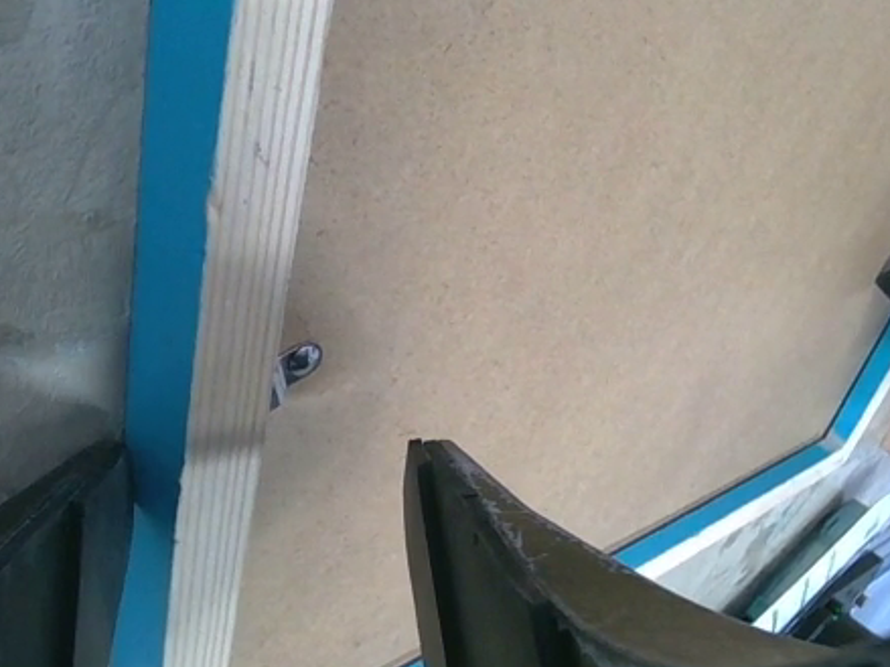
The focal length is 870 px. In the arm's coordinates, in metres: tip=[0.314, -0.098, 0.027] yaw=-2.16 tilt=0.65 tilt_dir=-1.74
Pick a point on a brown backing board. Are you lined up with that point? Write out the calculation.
Brown backing board: at (688, 31)
Spot straight below the gripper: (271, 459)
Gap right in the image ≈ 0.107 m
Gap up in the image ≈ 0.054 m
Image right, in the arm's axes = (cos(yaw), sin(yaw)) = (cos(-2.16), sin(-2.16)) = (-0.556, -0.831)
Image up, in the arm's axes = (-sin(yaw), cos(yaw)) = (0.831, -0.556)
Move = gap right · image right + gap up · image up = 0.107 · (-0.556, -0.831) + 0.054 · (0.831, -0.556) = (-0.015, -0.119) m
New position = tip + move = (0.314, -0.098) + (-0.015, -0.119) = (0.299, -0.217) m
Distance to move = √((-0.015)² + (-0.119)²) = 0.120 m
Lined up (within 0.02 m)? 0.120 ≥ 0.02, so no
